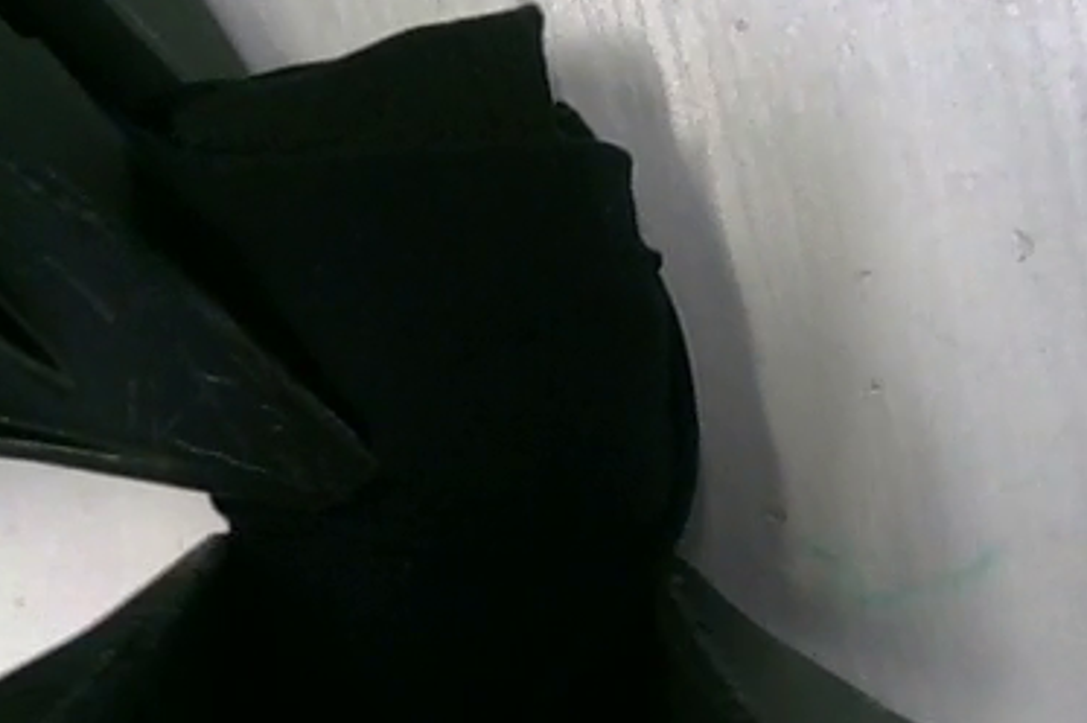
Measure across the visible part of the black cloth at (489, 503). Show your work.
Actual span: about 5.3 cm
Endpoints: (234, 530), (689, 483)
Apparent span = sqrt((689 - 234)^2 + (530 - 483)^2) = 457 px
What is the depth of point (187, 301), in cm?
12.0
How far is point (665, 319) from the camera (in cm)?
13.0
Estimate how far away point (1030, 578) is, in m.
0.136
